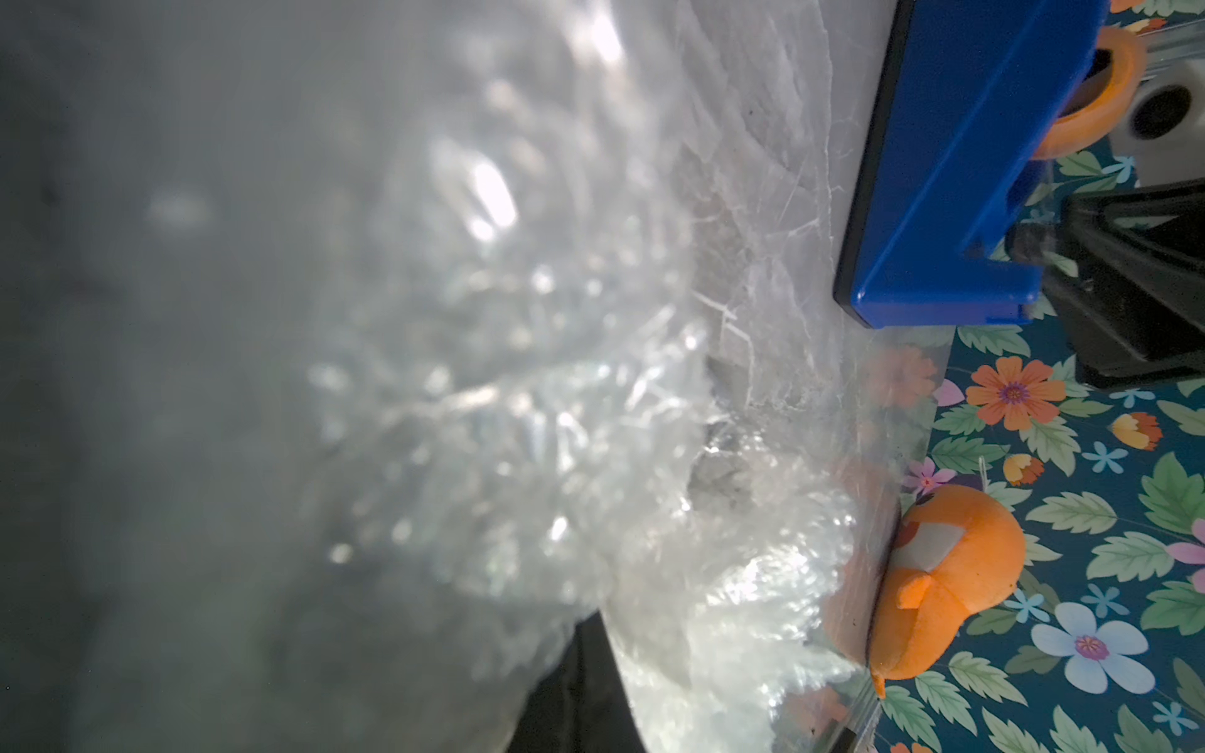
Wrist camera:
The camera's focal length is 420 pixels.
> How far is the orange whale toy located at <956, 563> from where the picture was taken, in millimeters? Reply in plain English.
The range from the camera to the orange whale toy located at <956, 563> is 416 mm.
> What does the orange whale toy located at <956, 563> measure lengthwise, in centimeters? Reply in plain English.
Based on the photo, the length of the orange whale toy located at <956, 563> is estimated at 18.0 cm.
